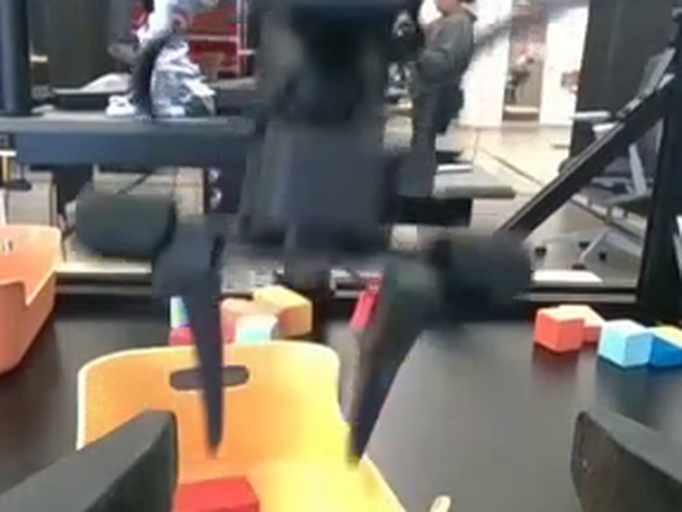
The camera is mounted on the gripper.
Prompt: Estimate the distance between the camera and the surface at (10, 86). Answer in cm.
Response: 111.1 cm

Prompt: The surface at (207, 91) and the surface at (498, 434): which one is nearer to the camera?
Response: the surface at (498, 434)

Prompt: Of the surface at (621, 164) and the surface at (444, 416), which is a longer way from the camera?
Response: the surface at (621, 164)

